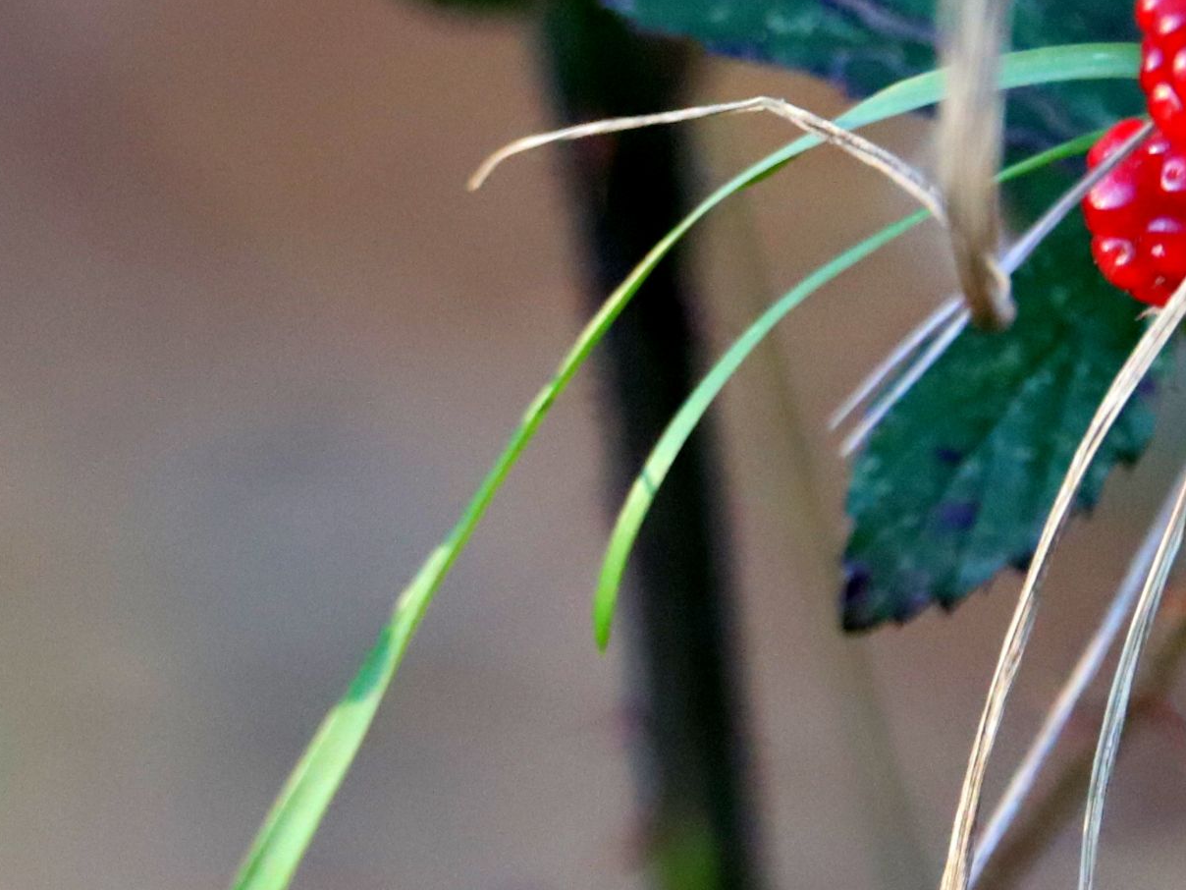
The photo places the green grass blade at 720,381 at a depth of 8.3 inches.
Straight-line distance, the green grass blade at 720,381 to the red blackberry at 1179,222: 1.2 inches.
